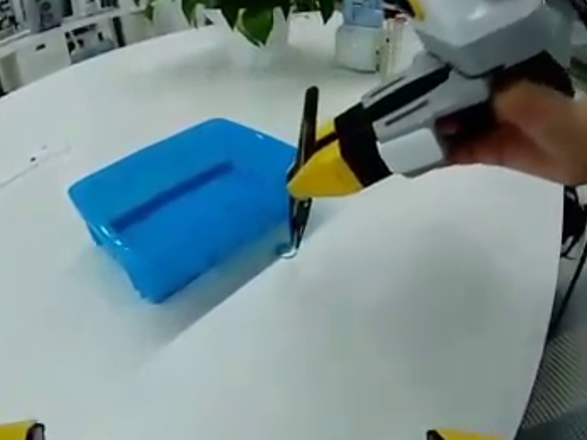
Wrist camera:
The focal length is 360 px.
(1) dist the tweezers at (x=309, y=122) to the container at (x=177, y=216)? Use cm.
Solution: approximately 15.3 centimetres
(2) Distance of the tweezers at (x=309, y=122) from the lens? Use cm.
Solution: approximately 20.9 centimetres
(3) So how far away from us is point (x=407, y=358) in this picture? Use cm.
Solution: approximately 21.5 centimetres
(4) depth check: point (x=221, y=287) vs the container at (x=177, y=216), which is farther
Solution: the container at (x=177, y=216)
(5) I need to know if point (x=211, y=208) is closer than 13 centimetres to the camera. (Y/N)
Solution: N
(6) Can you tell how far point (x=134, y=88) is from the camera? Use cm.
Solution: approximately 57.2 centimetres
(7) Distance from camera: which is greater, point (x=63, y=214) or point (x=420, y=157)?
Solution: point (x=63, y=214)
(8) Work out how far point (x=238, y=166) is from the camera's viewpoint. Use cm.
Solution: approximately 36.1 centimetres
